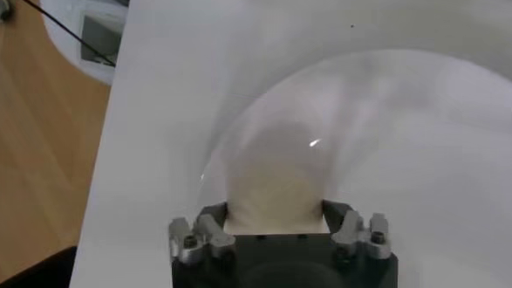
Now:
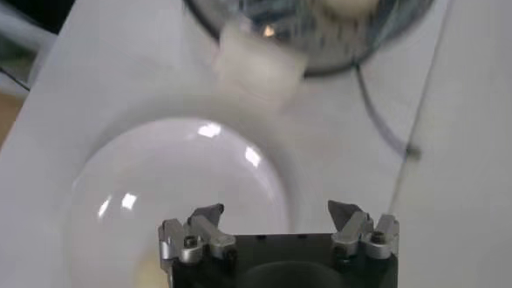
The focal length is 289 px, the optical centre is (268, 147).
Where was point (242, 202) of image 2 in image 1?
[483, 196]
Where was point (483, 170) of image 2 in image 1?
out of view
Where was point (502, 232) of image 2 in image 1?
out of view
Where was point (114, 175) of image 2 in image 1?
[254, 170]
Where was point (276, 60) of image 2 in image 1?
out of view
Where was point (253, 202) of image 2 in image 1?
[506, 197]
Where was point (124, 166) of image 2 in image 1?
[267, 153]
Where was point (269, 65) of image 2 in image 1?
out of view
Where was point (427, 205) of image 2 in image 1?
out of view
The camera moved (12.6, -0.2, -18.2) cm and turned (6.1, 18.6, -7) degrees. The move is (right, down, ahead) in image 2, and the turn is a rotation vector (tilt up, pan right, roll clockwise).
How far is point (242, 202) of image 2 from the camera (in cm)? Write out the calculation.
Match in image 1: (483, 196)
Lens distortion: small
Without the rotation = (483, 196) rotated by (-6.1, -18.6, 7) degrees = (358, 236)
Shift in x = 358 - 242 = 116 px
Pixels from centre = 358 - 268 = 90 px
Depth = (focal length * move right - pixels from centre * move ahead) / shift = (289 * 12.6 - 90 * (-18.2)) / 116 = (3641.4 - (-1638)) / 116 = 5279.4 / 116 = 45.5 cm
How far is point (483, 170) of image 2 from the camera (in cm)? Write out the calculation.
Match in image 1: out of view, so can't triangulate
Depth ~ 56.5 cm
